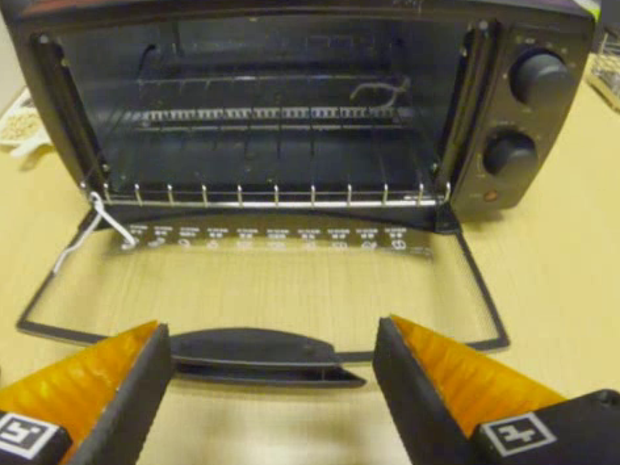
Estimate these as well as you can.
the spot at pixel (453, 277) depth (from camera): 29.2 centimetres
far object the spot at pixel (452, 314) vs the spot at pixel (590, 177): the spot at pixel (590, 177)
the spot at pixel (452, 314) to the spot at pixel (430, 401) dist: 18.3 centimetres
farther of the spot at pixel (62, 68) and the spot at pixel (99, 197): the spot at pixel (99, 197)
distance camera to the spot at pixel (430, 401): 10.1 centimetres
the spot at pixel (392, 285) → the spot at pixel (99, 197) length: 22.1 centimetres
the spot at pixel (392, 285) distance from viewpoint: 28.9 centimetres
